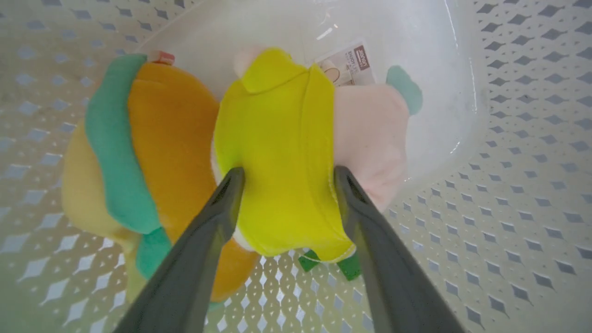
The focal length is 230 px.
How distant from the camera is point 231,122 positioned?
114mm

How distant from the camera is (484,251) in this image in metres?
0.129

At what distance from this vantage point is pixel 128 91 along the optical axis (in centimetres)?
10.2

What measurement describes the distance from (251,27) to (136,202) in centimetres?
14.0

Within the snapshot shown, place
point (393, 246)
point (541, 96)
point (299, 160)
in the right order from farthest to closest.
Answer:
point (541, 96)
point (299, 160)
point (393, 246)

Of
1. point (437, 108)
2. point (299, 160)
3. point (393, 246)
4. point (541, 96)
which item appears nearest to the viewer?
point (393, 246)

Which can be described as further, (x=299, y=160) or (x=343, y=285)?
(x=343, y=285)

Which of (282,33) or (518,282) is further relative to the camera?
(282,33)

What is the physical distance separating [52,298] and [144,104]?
0.095 metres

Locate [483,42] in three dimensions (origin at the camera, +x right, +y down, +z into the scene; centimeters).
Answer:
(13.0, -8.0, 14.6)

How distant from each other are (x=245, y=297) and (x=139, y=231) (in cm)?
8.5

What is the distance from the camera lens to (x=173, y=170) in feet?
0.360

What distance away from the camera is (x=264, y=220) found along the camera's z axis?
106mm

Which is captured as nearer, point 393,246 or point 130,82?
point 393,246

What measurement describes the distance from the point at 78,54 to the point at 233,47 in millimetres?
93

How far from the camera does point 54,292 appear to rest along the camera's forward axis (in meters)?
0.094

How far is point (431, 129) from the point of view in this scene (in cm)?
18.7

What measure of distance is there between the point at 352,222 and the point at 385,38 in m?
0.156

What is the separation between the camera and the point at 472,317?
0.108 m

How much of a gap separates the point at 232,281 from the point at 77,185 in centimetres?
9.4

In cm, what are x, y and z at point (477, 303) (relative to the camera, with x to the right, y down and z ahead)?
(9.6, 7.4, 11.1)

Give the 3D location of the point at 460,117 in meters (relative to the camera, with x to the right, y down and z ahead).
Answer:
(0.135, -0.035, 0.176)

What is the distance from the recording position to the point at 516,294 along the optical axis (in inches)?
4.14
